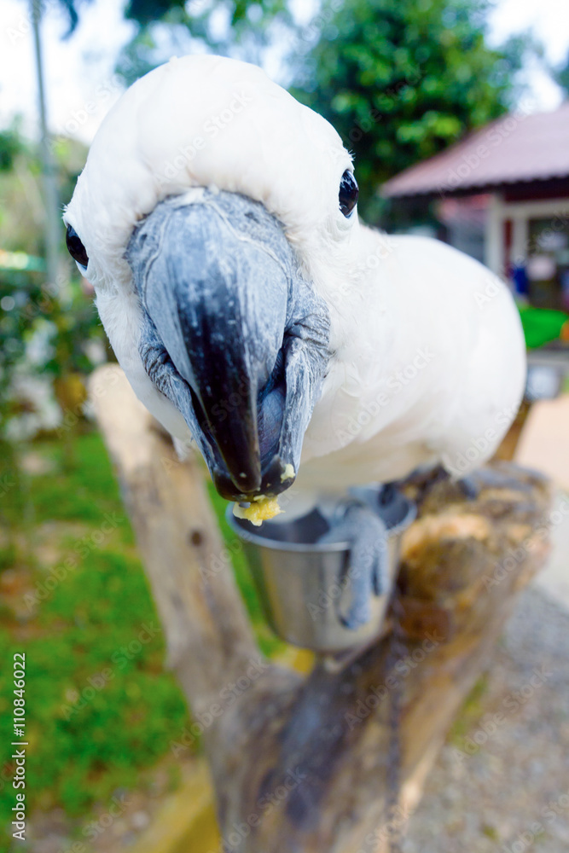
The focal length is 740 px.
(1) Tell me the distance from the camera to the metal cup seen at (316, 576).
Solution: 15.3in.
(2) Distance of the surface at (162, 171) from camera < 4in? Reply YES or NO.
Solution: NO.
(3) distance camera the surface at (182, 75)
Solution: 8.7in.
